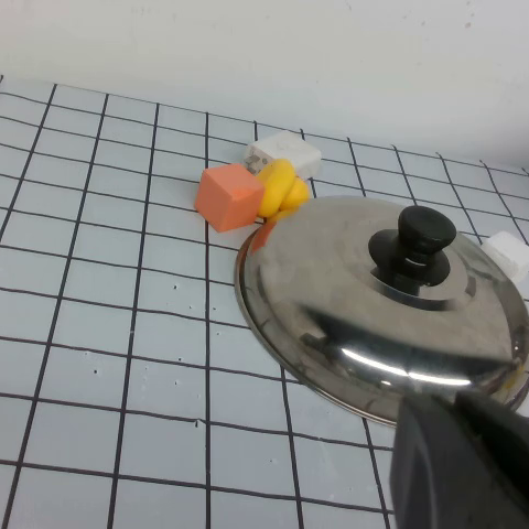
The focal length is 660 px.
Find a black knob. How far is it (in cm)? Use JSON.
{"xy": [427, 230], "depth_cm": 43.6}
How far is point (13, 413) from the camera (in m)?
0.365
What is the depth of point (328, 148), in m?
0.684
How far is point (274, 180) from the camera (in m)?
0.541
